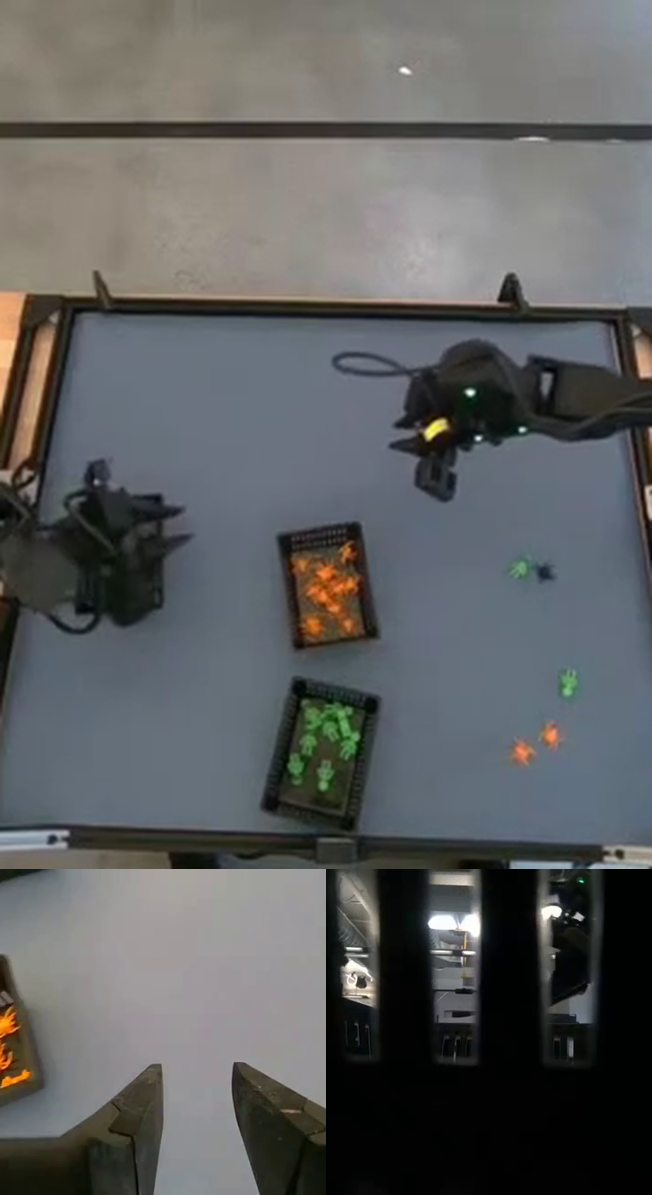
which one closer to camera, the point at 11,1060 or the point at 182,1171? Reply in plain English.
Pretty sure it's the point at 182,1171.
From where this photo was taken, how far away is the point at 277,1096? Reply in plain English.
Approximately 7.7 cm.
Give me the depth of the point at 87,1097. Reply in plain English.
Its depth is about 23.5 cm.
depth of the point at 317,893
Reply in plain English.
It's 30.6 cm away.
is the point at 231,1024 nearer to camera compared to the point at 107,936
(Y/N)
Y
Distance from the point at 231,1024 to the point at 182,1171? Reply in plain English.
It's about 12.3 cm.
